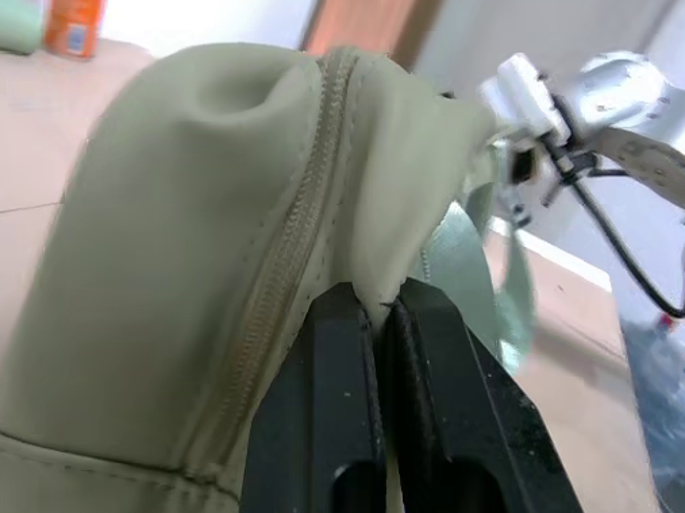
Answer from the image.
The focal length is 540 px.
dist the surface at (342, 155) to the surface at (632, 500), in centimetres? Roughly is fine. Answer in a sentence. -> The Euclidean distance from the surface at (342, 155) to the surface at (632, 500) measures 30 centimetres.
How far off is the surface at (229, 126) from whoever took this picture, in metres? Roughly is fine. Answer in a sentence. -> Measured from the camera, the surface at (229, 126) is 0.10 metres away.
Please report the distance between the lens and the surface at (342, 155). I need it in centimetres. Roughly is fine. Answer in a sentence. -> From where the picture was taken, the surface at (342, 155) is about 10 centimetres away.
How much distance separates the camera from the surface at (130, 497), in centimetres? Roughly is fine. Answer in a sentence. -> The depth of the surface at (130, 497) is 10 centimetres.
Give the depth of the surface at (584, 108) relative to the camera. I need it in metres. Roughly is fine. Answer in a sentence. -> Along the camera's viewing axis, the surface at (584, 108) is 0.36 metres out.
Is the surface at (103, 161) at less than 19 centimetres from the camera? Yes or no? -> yes
